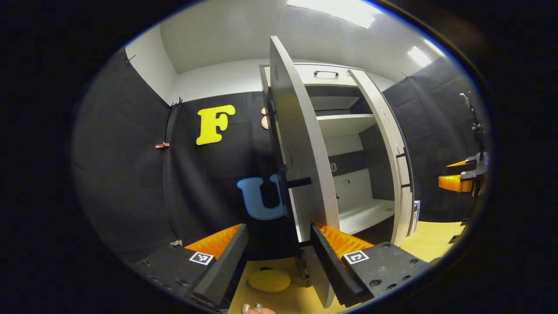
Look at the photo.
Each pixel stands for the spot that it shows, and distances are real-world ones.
Input: Tell me how far it is between point column 371, row 155 and point column 339, row 210.
Output: about 0.379 m
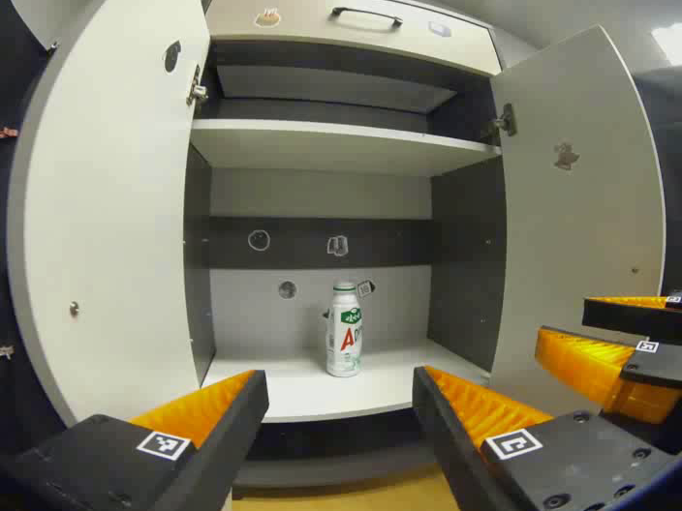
Input: Tell me how far it is between point column 323, row 256 and the cabinet seen at column 341, row 150.
Output: about 0.264 m
